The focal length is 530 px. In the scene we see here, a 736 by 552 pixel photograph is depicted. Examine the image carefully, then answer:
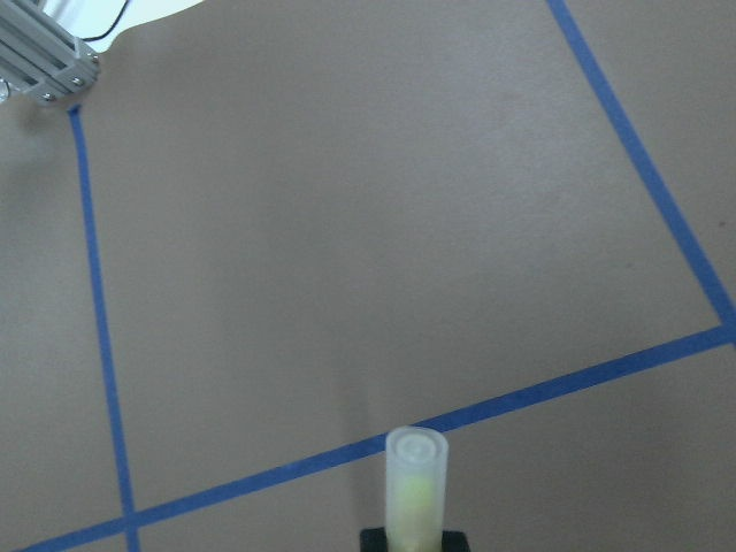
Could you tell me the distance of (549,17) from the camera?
354mm

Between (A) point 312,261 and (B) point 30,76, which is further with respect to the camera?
(B) point 30,76

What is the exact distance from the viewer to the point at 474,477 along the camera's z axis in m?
0.301

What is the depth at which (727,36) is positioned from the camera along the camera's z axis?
0.319 m

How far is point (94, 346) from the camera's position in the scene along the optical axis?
0.394 metres

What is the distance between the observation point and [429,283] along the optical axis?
0.334 metres

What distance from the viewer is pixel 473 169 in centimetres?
34.4

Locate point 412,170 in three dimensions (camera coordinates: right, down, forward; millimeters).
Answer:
(30, -69, 356)

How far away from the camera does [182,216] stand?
399mm

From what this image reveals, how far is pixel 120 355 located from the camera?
386 mm

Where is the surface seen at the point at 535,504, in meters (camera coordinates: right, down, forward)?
(0.091, 0.126, 0.289)

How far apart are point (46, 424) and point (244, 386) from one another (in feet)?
0.535

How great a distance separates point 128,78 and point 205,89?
7.9cm

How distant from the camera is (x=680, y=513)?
27.0 cm

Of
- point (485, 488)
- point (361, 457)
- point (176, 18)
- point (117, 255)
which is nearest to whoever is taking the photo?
point (485, 488)

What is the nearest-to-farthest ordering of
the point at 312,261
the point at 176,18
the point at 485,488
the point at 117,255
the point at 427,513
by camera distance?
1. the point at 427,513
2. the point at 485,488
3. the point at 312,261
4. the point at 117,255
5. the point at 176,18

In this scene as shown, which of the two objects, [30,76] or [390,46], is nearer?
[390,46]

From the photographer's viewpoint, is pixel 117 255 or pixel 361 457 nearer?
pixel 361 457

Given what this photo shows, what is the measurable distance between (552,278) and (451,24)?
0.194 meters

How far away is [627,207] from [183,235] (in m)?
0.302

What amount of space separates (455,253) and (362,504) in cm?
16.2

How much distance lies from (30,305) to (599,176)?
428mm

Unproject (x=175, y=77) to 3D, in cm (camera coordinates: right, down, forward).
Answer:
(-15.7, -16.0, 43.2)
